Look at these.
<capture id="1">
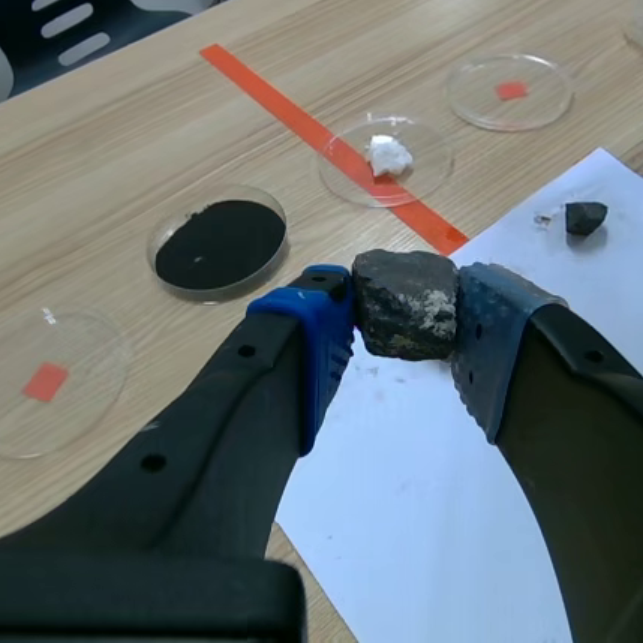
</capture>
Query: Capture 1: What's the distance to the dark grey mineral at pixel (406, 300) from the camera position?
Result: 138 mm.
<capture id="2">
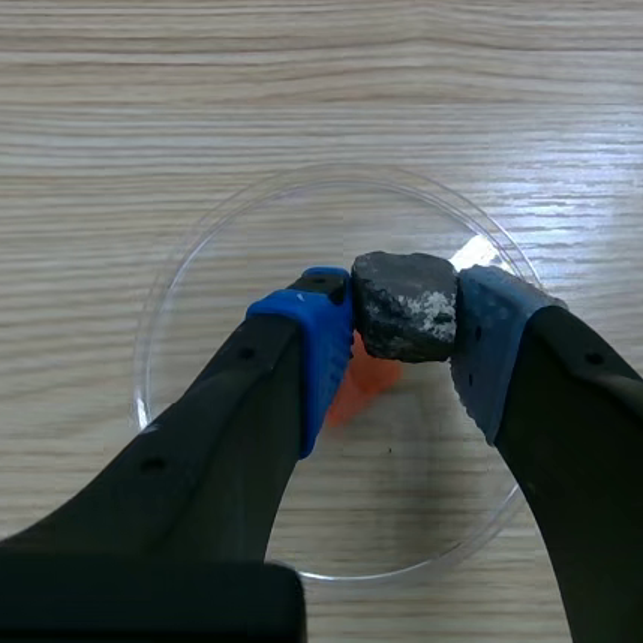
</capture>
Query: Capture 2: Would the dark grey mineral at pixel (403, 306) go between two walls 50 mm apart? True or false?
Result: True.
